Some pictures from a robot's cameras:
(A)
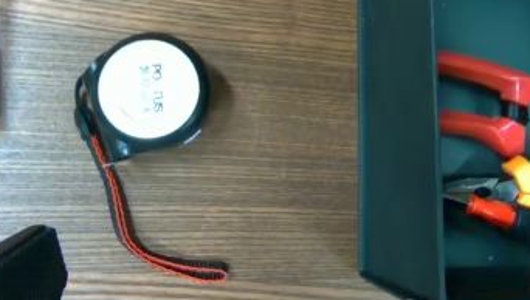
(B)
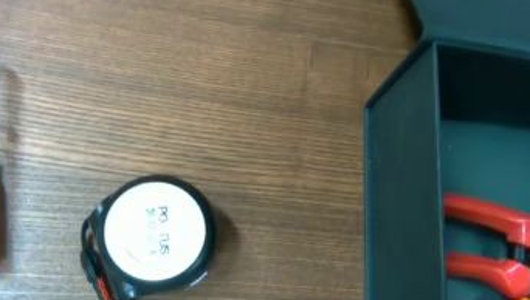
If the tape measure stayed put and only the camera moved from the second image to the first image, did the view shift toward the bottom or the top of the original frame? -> The bottom.
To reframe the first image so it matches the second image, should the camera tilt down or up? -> Up.
